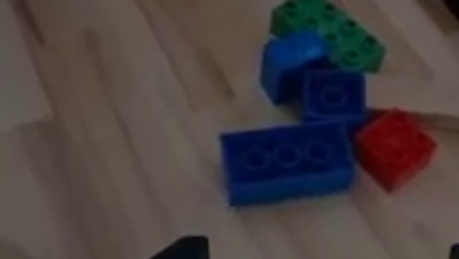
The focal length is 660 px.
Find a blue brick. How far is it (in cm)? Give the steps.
Location: (290, 162)
Opposite edges: (225, 170), (351, 155)
Apparent size = sqrt((351 - 225)^2 + (170 - 155)^2) = 127 px
True size: about 6.5 cm
Distance from the camera = focal length * true size / apparent size = 660 * 6.5 / 127 = 33.8 cm
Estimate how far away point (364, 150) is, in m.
0.35
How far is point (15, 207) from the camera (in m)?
0.33
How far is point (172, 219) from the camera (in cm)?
33.2
